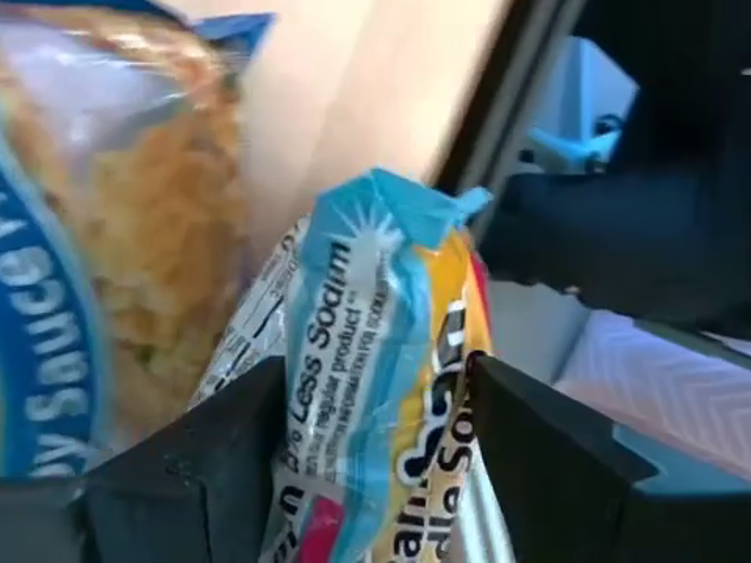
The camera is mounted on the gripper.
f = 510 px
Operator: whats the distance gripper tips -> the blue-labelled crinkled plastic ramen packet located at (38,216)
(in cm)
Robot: about 7.1 cm
